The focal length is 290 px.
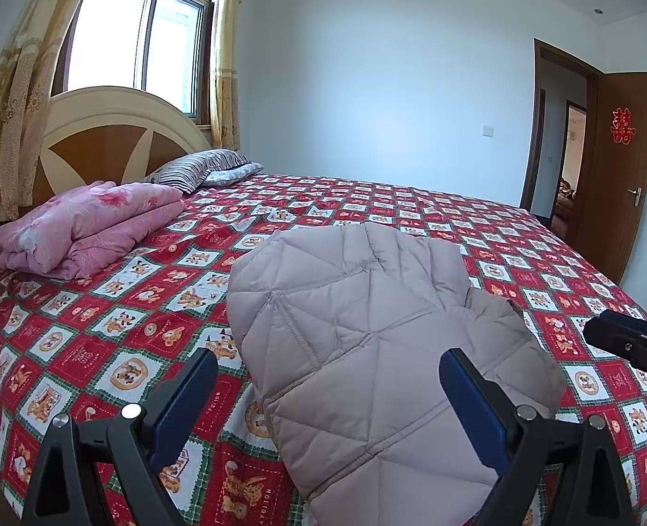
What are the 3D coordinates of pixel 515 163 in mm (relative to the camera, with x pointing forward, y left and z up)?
(2017, -1684, 891)

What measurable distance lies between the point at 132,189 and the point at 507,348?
89.2 centimetres

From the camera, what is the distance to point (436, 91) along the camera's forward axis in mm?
1940

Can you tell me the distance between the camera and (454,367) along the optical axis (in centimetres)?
9.2

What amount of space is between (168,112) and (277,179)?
75.7 cm

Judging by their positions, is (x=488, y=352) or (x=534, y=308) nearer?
(x=488, y=352)

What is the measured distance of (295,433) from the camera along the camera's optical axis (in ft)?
0.616

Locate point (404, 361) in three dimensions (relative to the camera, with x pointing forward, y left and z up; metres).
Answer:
(0.205, -0.062, -0.075)

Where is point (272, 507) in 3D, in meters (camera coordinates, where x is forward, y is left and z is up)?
(0.180, 0.045, -0.211)

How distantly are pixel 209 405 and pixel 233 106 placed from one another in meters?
2.016

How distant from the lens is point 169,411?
6.7 cm

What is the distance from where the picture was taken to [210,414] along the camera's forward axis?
258mm

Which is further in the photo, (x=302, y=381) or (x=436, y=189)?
(x=436, y=189)

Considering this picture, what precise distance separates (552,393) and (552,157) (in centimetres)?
470.7

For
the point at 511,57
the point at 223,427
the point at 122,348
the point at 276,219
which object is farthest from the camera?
the point at 511,57

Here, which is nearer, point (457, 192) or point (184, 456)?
point (184, 456)

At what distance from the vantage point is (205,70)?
5.187 feet

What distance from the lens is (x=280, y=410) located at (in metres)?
0.202

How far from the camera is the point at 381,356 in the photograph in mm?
212

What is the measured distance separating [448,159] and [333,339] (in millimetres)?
2378

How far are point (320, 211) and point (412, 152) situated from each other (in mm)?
1634

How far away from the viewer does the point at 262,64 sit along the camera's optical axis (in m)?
2.079

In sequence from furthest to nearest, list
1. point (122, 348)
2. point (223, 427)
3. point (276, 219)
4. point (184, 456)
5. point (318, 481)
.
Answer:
point (276, 219) > point (122, 348) > point (223, 427) > point (184, 456) > point (318, 481)
